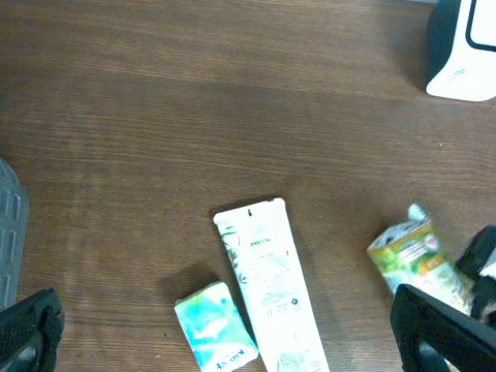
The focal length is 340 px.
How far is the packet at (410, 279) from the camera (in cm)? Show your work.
True size: about 6.2 cm
Endpoints: (391, 292), (446, 255)
Size in pixels = sqrt((446 - 391)^2 + (292 - 255)^2) = 66 px
Depth = focal length * true size / size in pixels = 340 * 6.2 / 66 = 31.9 cm
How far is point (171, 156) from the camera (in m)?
0.366
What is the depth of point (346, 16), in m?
0.431
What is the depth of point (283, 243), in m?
0.332
